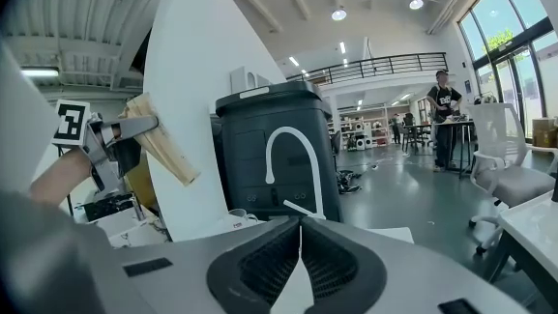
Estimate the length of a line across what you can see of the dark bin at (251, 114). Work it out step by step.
Actual size ≈ 52.2 cm
Opposite edges: (224, 161), (331, 149)
Size in pixels = √((331 − 224)² + (161 − 149)²) = 108 px
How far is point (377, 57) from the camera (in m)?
4.550
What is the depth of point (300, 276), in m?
0.279
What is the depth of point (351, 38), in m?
4.565
